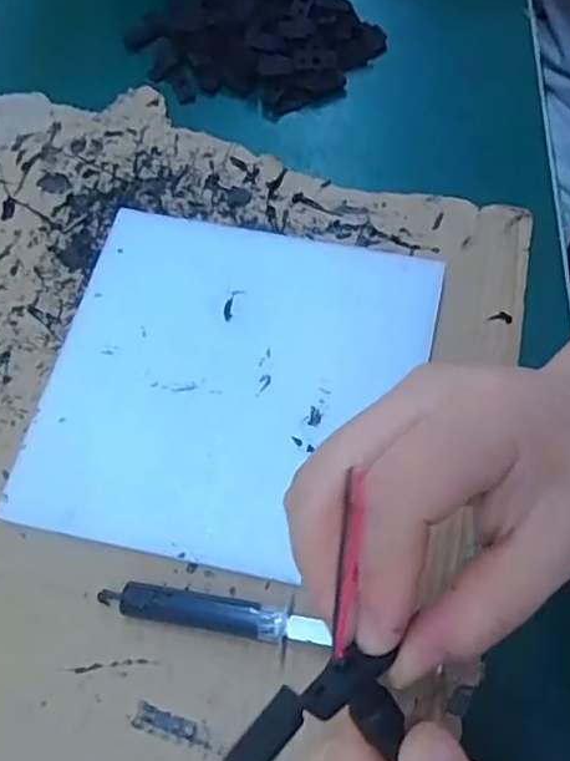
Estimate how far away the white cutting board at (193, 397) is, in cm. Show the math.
Endpoints: (85, 287), (426, 361)
True size ≈ 19.3 cm
Size in the image = sqrt((426 - 85)^2 + (361 - 287)^2) = 349 px
Focal length ≈ 700 px
Distance from the camera = focal length * true size / size in the image = 700 * 19.3 / 349 = 38.7 cm
